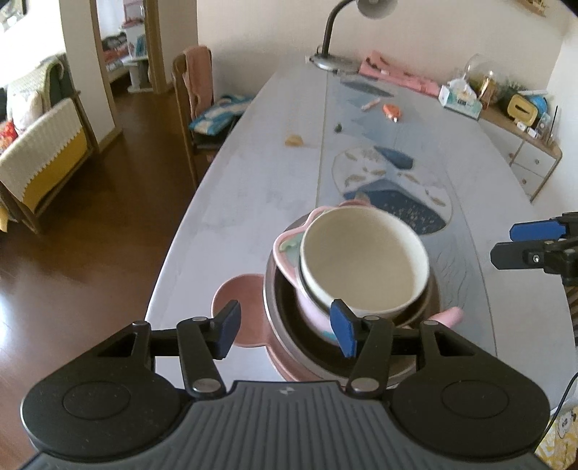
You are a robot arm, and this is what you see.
The depth of pixel 262,208 is 40.9 cm.
The camera sees pixel 78,175 at a depth of 153.2 cm.
In camera coordinates, pixel 503,302 has a depth of 33.1 cm.
The camera is separated from pixel 385,219 by 24.5 cm.
